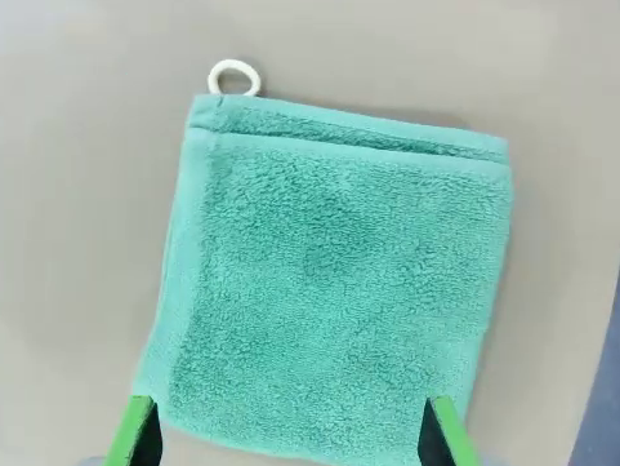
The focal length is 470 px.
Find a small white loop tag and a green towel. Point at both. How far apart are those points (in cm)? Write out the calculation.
Small white loop tag: pixel (224, 66), depth ≈ 23.9 cm
Green towel: pixel (337, 240), depth ≈ 21.9 cm
Gap across the image ≈ 11.4 cm
Depth gap = 23.9 − 21.9 = 2.0 cm
Straight-line distance = √(gap across the image² + depth gap²) = √(11.4² + 2.0²) = 11.6 cm
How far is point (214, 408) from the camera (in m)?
0.234
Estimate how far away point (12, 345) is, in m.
0.301
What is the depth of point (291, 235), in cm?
22.5
